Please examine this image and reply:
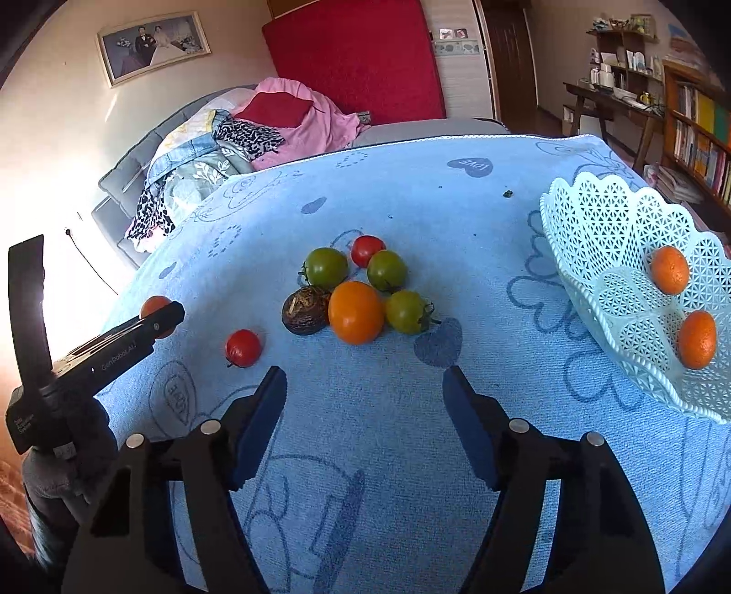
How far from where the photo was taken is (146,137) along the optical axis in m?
1.179

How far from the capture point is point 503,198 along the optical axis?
0.254 m

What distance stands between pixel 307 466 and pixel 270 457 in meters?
0.026

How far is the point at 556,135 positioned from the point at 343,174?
3454 millimetres

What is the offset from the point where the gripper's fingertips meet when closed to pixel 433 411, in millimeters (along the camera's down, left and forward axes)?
(25, -38, 13)

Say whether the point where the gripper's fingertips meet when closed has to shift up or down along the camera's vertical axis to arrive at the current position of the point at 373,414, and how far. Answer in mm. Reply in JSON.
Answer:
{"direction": "down", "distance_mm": 28}

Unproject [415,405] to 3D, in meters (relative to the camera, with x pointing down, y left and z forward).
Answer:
(0.059, -0.030, 0.148)

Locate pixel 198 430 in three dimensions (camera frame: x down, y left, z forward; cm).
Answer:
(4.0, 5.0, 6.9)

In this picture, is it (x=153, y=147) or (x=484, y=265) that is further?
(x=153, y=147)

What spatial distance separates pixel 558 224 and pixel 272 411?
20.1 cm

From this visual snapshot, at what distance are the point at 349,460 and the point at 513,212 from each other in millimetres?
252

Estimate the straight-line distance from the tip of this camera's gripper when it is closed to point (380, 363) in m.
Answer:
0.044

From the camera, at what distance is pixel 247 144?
42.32 inches

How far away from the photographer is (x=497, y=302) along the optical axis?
178 millimetres

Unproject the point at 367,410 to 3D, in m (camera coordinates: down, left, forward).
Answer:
(0.064, -0.003, 0.153)

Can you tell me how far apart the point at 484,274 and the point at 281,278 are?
178 mm

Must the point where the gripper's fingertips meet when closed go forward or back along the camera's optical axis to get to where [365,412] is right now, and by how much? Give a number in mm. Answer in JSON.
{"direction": "forward", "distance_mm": 23}

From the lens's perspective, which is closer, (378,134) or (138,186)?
(138,186)

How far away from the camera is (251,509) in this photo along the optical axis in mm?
122

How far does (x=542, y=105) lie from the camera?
10.228 ft

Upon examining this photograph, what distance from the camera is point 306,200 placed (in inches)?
13.95

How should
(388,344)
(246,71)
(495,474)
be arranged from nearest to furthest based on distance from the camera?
(495,474), (388,344), (246,71)

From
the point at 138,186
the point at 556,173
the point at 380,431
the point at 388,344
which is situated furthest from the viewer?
the point at 138,186

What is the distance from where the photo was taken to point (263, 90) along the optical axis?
1581 mm

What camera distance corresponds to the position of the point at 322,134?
1.494 m

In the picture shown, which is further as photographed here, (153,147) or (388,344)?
(153,147)

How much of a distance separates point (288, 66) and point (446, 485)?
12.047ft
